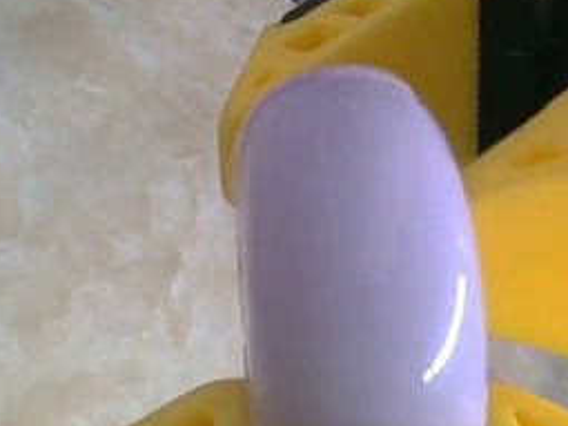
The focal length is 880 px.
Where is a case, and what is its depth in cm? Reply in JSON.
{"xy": [357, 288], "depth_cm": 6.8}
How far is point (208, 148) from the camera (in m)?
0.490
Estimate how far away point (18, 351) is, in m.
0.335
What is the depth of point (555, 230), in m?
0.095
